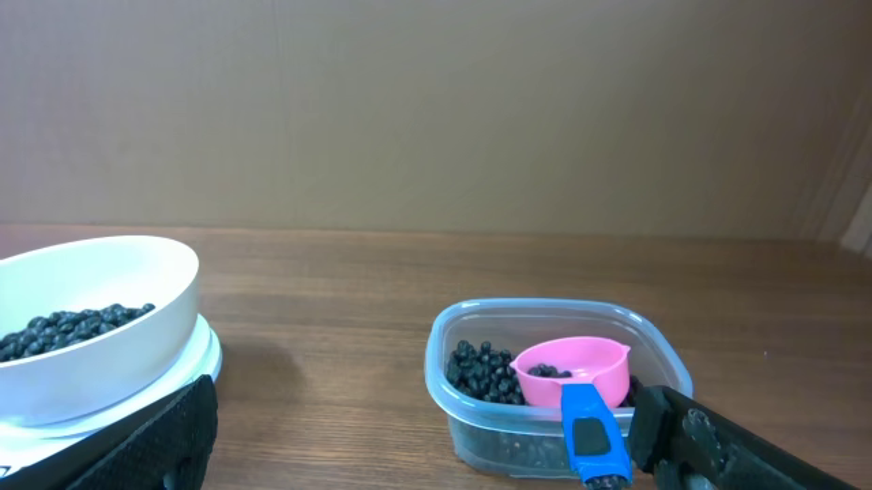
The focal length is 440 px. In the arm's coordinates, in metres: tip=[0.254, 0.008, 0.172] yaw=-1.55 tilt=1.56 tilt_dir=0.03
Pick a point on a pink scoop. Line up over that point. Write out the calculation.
Pink scoop: pixel (589, 355)
Spot straight below the gripper: below the picture
Gap right in the picture ≈ 0.114 m
Gap up in the picture ≈ 0.186 m
Picture right, in the arm's axes = (cos(yaw), sin(yaw)) = (cos(-1.55), sin(-1.55)) = (0.021, -1.000)
Picture up, in the arm's axes = (-sin(yaw), cos(yaw)) = (1.000, 0.021)
Move = gap right × picture right + gap up × picture up = 0.114 × (0.021, -1.000) + 0.186 × (1.000, 0.021) = (0.188, -0.110) m
New position = tip + move = (0.254, 0.008) + (0.188, -0.110) = (0.442, -0.102) m
Distance to move = √(0.188² + (-0.110)²) = 0.218 m
Lined up to begin with (within 0.02 m)? 0.218 ≥ 0.02, so no
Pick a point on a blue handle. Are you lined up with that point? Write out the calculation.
Blue handle: pixel (592, 430)
Spot straight below the gripper: below the picture
Gap right in the picture ≈ 0.075 m
Gap up in the picture ≈ 0.077 m
Picture right, in the arm's axes = (cos(yaw), sin(yaw)) = (cos(-1.55), sin(-1.55)) = (0.021, -1.000)
Picture up, in the arm's axes = (-sin(yaw), cos(yaw)) = (1.000, 0.021)
Move = gap right × picture right + gap up × picture up = 0.075 × (0.021, -1.000) + 0.077 × (1.000, 0.021) = (0.079, -0.073) m
New position = tip + move = (0.254, 0.008) + (0.079, -0.073) = (0.333, -0.065) m
Distance to move = √(0.079² + (-0.073)²) = 0.108 m
Lined up (within 0.02 m)? 0.108 ≥ 0.02, so no
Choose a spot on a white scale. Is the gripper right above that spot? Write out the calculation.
White scale: pixel (29, 443)
Spot straight below the gripper: below the picture
Gap right in the picture ≈ -0.248 m
Gap up in the picture ≈ 0.117 m
Picture right, in the arm's axes = (cos(yaw), sin(yaw)) = (cos(-1.55), sin(-1.55)) = (0.021, -1.000)
Picture up, in the arm's axes = (-sin(yaw), cos(yaw)) = (1.000, 0.021)
Move = gap right × picture right + gap up × picture up = -0.248 × (0.021, -1.000) + 0.117 × (1.000, 0.021) = (0.112, 0.250) m
New position = tip + move = (0.254, 0.008) + (0.112, 0.250) = (0.366, 0.258) m
Distance to move = √(0.112² + 0.250²) = 0.274 m
Lined up (within 0.02 m)? 0.274 ≥ 0.02, so no
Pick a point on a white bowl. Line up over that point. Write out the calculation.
White bowl: pixel (131, 271)
Spot straight below the gripper: below the picture
Gap right in the picture ≈ -0.258 m
Gap up in the picture ≈ 0.253 m
Picture right, in the arm's axes = (cos(yaw), sin(yaw)) = (cos(-1.55), sin(-1.55)) = (0.021, -1.000)
Picture up, in the arm's axes = (-sin(yaw), cos(yaw)) = (1.000, 0.021)
Move = gap right × picture right + gap up × picture up = -0.258 × (0.021, -1.000) + 0.253 × (1.000, 0.021) = (0.248, 0.263) m
New position = tip + move = (0.254, 0.008) + (0.248, 0.263) = (0.502, 0.271) m
Distance to move = √(0.248² + 0.263²) = 0.361 m
Lined up to begin with (within 0.02 m)? 0.361 ≥ 0.02, so no
